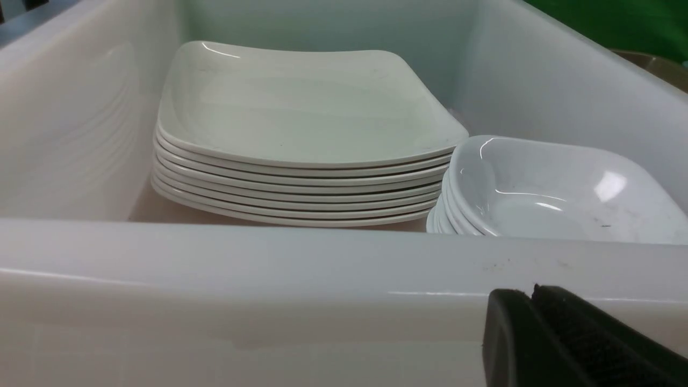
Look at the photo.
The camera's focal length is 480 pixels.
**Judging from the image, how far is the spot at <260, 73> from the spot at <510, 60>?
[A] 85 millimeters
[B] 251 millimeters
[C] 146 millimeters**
B

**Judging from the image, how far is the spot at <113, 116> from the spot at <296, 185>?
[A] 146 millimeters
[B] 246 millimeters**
A

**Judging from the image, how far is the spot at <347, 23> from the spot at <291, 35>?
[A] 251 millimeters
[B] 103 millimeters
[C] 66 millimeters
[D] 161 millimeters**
C

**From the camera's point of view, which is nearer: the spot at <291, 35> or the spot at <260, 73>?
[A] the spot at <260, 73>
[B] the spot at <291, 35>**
A

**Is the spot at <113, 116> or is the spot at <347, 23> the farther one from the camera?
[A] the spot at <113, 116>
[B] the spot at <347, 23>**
B

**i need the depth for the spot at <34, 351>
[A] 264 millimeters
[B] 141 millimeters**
B

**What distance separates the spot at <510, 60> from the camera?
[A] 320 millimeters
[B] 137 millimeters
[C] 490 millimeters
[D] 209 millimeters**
C

